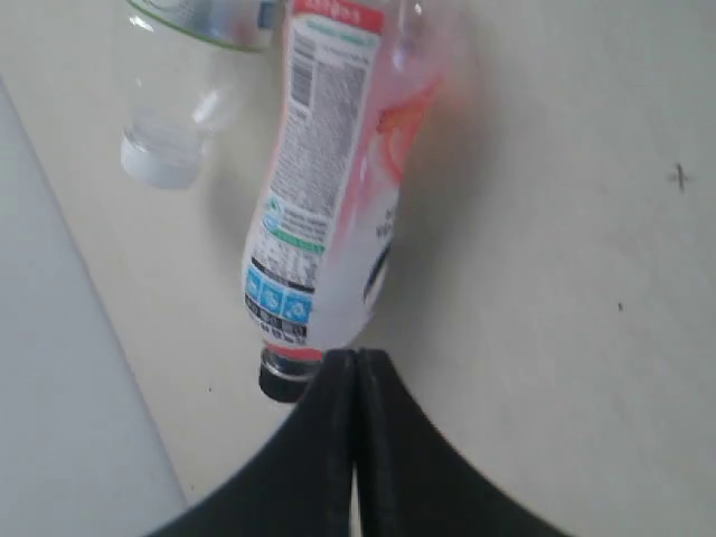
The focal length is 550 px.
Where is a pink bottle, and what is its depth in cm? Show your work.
Position in the image: (324, 212)
Edges: (265, 186), (397, 209)
Size in pixels = sqrt((397 - 265)^2 + (209 - 186)^2) = 134 px
True size: about 5.7 cm
Distance = focal length * true size / size in pixels = 550 * 5.7 / 134 = 23.4 cm
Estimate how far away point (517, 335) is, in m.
0.257
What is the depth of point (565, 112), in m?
0.224
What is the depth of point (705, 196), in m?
0.207
